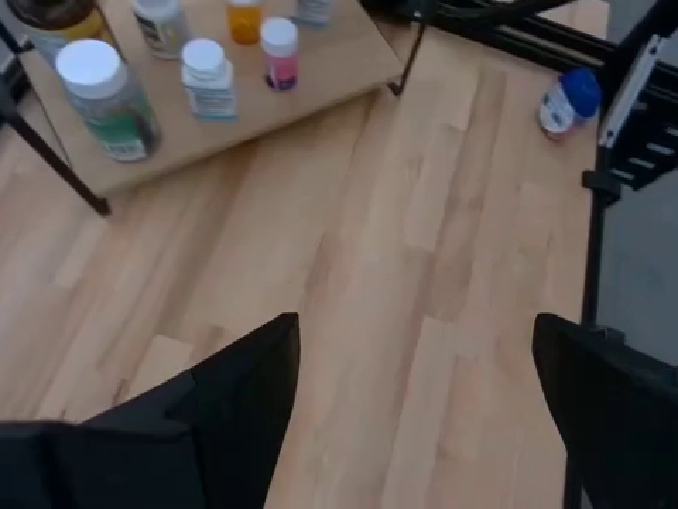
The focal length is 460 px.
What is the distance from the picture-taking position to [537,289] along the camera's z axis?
0.56m

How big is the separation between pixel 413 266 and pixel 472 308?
0.288 feet

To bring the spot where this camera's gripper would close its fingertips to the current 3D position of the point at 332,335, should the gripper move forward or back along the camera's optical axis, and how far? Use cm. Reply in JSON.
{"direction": "forward", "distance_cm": 40.5}

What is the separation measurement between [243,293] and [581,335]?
460 millimetres

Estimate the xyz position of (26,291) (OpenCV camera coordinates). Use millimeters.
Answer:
(-320, 39, 498)

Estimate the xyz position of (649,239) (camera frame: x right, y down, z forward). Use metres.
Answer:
(1.151, -0.056, 1.589)

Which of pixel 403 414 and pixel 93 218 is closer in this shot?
pixel 403 414

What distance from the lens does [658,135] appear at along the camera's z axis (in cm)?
71.4

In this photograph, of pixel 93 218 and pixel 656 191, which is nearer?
pixel 93 218

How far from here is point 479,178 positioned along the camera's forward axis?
601 millimetres

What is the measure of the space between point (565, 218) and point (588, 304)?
0.394 ft

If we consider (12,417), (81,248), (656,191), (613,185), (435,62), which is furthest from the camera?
(656,191)

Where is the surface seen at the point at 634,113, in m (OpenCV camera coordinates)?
(0.483, -0.230, 0.702)

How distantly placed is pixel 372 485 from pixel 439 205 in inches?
13.24

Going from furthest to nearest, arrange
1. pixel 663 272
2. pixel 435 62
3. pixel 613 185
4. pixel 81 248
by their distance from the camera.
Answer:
pixel 663 272, pixel 435 62, pixel 613 185, pixel 81 248

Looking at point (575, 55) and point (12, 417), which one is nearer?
point (12, 417)

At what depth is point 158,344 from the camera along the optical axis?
493 millimetres

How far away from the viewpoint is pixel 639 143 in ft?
2.46

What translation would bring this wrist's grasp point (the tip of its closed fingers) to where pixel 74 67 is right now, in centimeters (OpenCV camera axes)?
(-24.3, -17.8, 30.0)

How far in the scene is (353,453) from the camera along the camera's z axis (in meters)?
0.47

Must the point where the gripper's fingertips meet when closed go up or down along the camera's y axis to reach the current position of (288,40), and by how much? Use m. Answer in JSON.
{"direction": "up", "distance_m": 0.246}

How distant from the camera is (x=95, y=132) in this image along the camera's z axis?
45.9cm

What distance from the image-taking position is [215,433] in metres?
0.07

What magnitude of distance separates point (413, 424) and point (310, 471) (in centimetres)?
11.8

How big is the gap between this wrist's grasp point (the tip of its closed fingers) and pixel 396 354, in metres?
0.42

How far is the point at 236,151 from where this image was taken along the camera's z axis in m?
0.58
